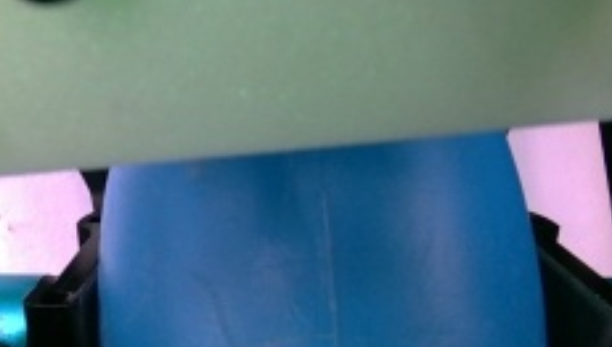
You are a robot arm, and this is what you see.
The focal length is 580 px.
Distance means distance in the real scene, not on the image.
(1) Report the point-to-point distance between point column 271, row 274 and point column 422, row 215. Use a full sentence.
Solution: Point column 271, row 274 and point column 422, row 215 sit about 20 mm from each other.
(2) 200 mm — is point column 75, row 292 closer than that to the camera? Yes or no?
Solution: yes
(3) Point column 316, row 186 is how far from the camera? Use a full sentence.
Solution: Relative to the camera, point column 316, row 186 sits at a depth of 72 mm.
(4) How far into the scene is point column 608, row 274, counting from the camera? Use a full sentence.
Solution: The distance from the camera to point column 608, row 274 is 279 mm.
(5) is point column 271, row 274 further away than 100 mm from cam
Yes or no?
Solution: no
